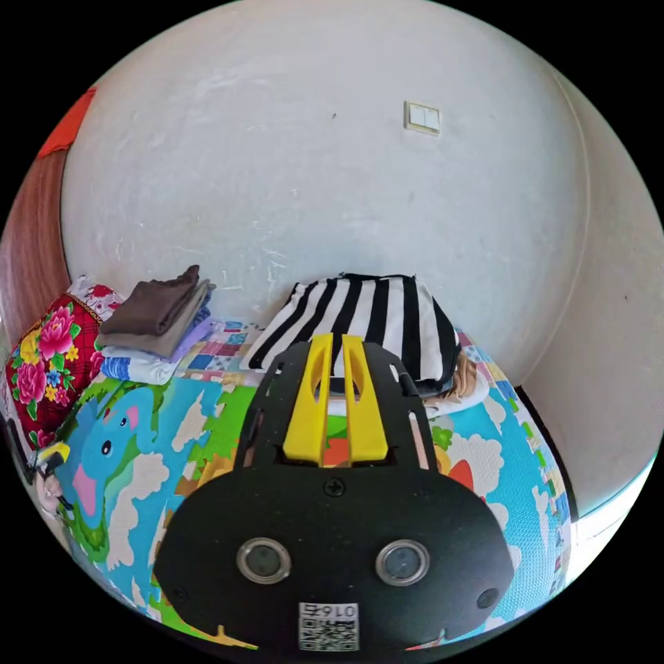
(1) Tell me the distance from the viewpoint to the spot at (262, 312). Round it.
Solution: 34 inches
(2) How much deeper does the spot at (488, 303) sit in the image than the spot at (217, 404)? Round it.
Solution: 11 inches
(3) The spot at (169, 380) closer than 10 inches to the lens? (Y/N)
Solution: N
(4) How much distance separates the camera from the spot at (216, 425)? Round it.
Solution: 18 inches
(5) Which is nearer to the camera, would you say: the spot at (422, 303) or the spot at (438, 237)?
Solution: the spot at (422, 303)
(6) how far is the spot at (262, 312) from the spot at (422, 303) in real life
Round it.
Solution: 26 inches
